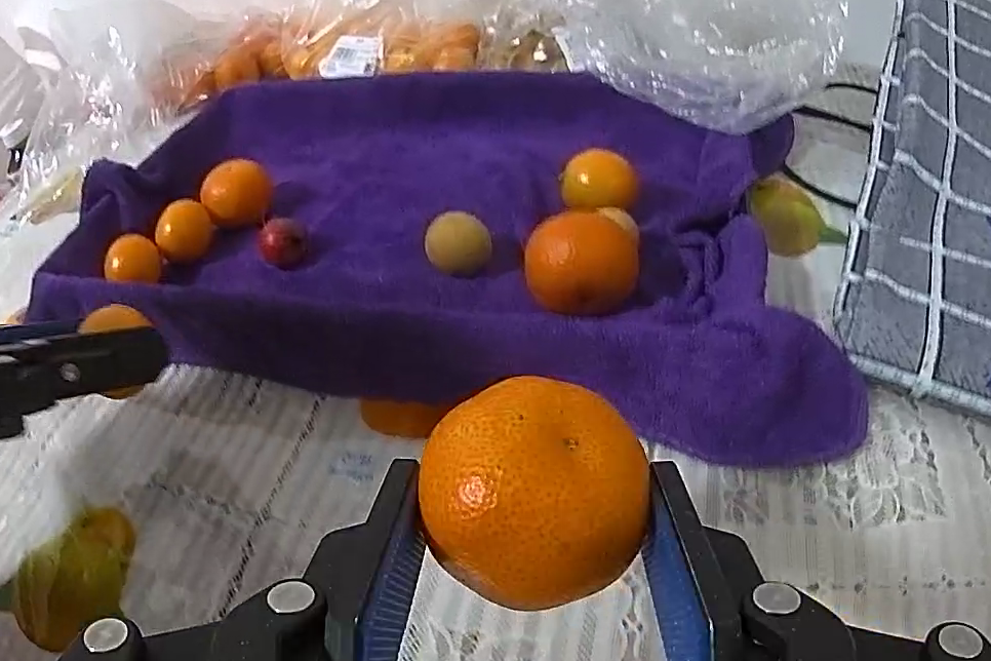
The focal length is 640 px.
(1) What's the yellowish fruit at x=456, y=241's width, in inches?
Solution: 1.1 in
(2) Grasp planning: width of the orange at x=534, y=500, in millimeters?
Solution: 39 mm
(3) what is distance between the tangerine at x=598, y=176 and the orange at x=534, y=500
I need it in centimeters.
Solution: 20.1 cm
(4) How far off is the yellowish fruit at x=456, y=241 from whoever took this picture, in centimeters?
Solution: 25.6 cm
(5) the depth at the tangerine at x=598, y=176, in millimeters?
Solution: 274 mm
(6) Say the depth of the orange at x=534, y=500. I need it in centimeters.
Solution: 9.7 cm
